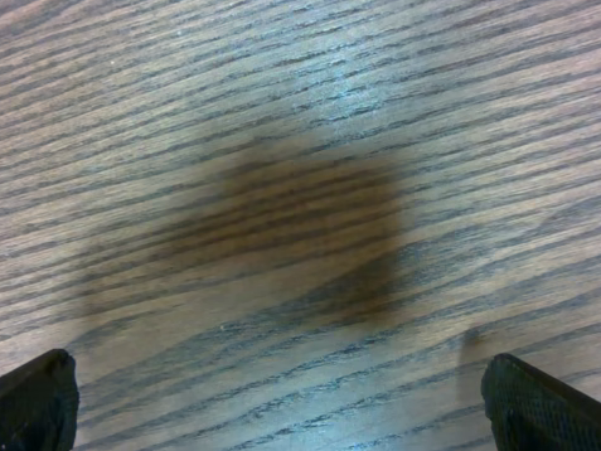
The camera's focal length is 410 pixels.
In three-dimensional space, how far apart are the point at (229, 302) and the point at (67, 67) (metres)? 0.075 metres
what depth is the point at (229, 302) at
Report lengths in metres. 0.110 metres
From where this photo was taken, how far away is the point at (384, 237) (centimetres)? 10.6 centimetres
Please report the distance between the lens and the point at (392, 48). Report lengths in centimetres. 10.1 centimetres
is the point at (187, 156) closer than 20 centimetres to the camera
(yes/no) Yes
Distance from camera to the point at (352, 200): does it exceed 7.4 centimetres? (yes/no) Yes
